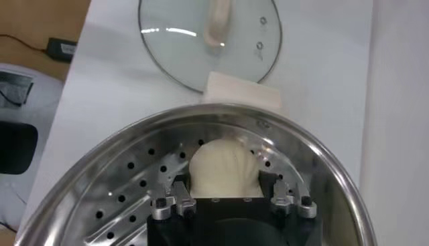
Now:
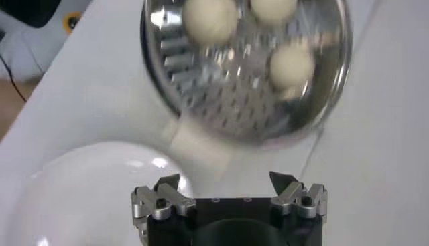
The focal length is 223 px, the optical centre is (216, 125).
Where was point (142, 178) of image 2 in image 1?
out of view
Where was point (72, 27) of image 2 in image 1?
hidden
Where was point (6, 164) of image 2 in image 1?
out of view
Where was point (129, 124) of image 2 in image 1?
out of view
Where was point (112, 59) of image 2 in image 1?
out of view
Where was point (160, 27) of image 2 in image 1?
out of view
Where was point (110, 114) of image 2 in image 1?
out of view
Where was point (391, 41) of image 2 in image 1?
[409, 98]
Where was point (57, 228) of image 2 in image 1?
out of view
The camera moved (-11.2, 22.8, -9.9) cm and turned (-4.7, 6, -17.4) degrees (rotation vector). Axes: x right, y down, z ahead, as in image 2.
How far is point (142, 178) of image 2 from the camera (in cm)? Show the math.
Match in image 1: out of view, so can't triangulate
Depth by eye ~ 43.1 cm
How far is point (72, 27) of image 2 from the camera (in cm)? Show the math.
Match in image 1: hidden, so can't triangulate
Depth by eye ~ 80.6 cm
